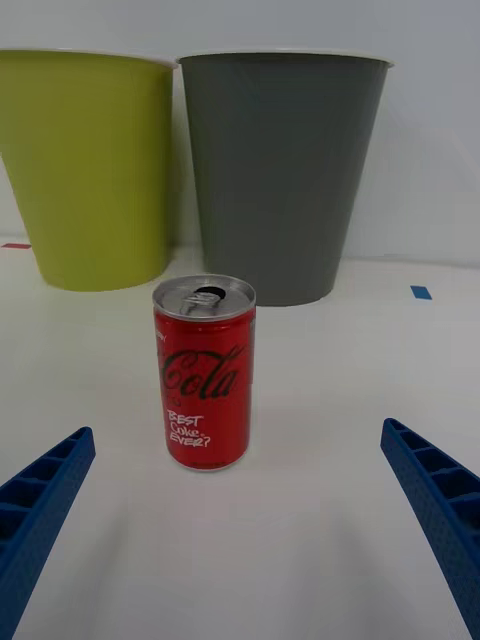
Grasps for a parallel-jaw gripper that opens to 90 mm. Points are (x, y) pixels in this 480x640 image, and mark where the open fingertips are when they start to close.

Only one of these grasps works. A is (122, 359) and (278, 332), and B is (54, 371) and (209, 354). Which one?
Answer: A

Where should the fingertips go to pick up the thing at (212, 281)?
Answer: [[135, 346], [272, 343]]

